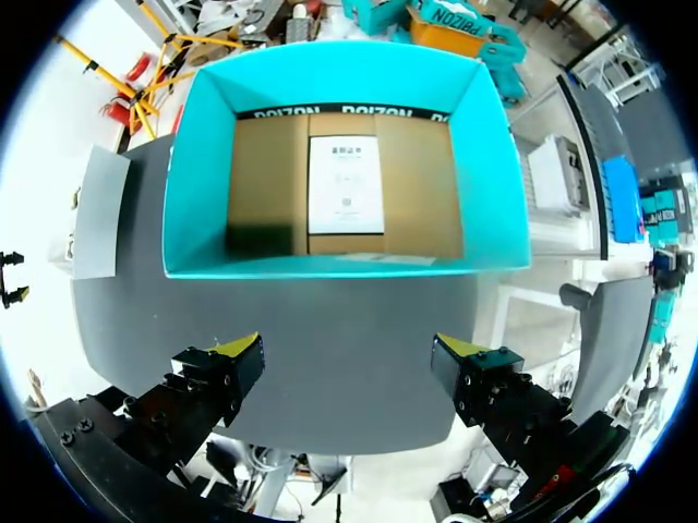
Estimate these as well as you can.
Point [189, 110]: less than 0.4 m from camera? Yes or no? yes
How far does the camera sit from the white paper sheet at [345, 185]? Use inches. 13.5 in
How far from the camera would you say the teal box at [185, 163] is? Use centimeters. 21.4 cm
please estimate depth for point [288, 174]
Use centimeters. 34.1 cm
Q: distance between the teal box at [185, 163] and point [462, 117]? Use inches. 15.8 in
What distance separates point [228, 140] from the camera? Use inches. 12.4 in
